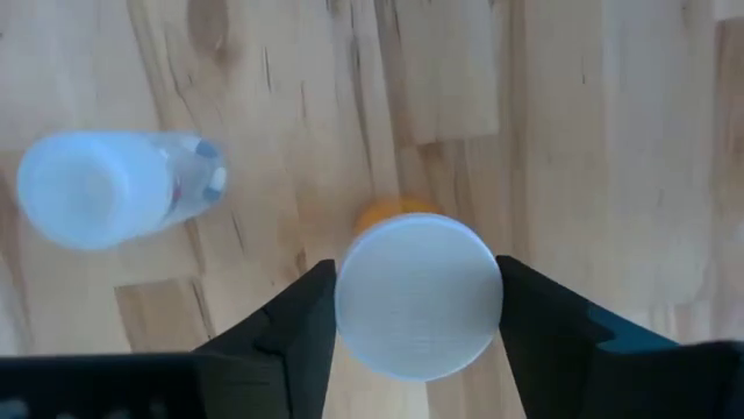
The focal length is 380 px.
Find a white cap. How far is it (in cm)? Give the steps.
Location: (420, 296)
Edges: (342, 265), (499, 322)
Span in pixels = sqrt((499 - 342)^2 + (322 - 265)^2) = 167 px
Real span ≈ 4.1 cm
Distance from the camera = focal length * real span / span in pixels = 380 * 4.1 / 167 = 9.3 cm
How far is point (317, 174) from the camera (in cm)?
15.9
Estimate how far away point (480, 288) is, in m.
0.091
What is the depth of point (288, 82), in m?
0.152
